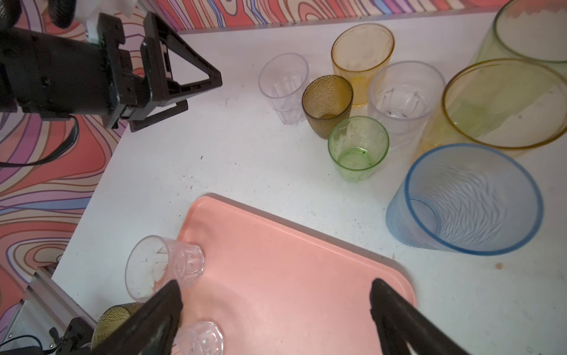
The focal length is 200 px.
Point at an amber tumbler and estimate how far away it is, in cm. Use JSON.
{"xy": [327, 95], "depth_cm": 32.8}
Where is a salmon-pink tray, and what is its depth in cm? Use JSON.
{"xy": [282, 289], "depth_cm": 30.1}
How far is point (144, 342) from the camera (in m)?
0.069
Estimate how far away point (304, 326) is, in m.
0.277
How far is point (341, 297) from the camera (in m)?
0.274
